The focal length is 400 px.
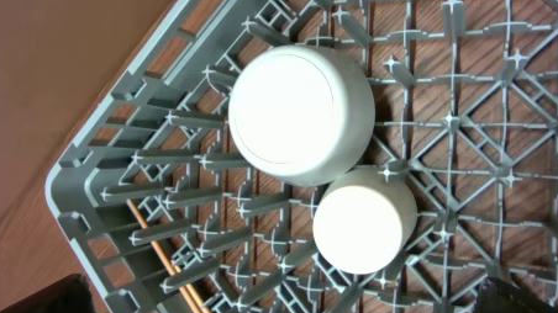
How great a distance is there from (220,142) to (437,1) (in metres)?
0.24

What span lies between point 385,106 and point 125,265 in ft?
0.99

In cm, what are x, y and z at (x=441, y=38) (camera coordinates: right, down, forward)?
(13.5, -9.8, 32.9)

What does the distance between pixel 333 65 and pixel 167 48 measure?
18.3 cm

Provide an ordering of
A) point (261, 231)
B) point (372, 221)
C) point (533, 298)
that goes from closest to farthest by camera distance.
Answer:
1. point (533, 298)
2. point (372, 221)
3. point (261, 231)

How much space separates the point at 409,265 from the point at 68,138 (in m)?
0.45

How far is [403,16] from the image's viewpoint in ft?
1.13

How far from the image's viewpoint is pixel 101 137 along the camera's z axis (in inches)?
16.27

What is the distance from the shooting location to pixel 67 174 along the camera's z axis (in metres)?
0.41

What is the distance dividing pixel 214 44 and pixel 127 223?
0.22 metres

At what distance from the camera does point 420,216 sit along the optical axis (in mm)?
333

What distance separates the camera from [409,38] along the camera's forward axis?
0.34 meters

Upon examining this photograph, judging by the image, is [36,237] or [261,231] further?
[36,237]

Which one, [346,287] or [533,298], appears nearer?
[533,298]

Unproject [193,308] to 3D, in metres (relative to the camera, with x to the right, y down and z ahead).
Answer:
(-0.089, 0.158, 0.417)

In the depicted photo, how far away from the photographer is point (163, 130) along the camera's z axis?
448 millimetres

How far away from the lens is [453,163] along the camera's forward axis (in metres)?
0.33

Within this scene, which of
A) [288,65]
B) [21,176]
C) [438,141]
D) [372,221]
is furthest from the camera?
[21,176]

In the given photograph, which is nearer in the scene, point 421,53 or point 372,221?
point 372,221

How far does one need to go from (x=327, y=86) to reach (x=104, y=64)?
31.7 centimetres

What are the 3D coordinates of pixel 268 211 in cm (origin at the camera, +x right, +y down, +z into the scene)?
(-0.9, 5.1, 37.4)

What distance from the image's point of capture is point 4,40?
37.2cm

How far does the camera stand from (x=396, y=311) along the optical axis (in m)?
0.35
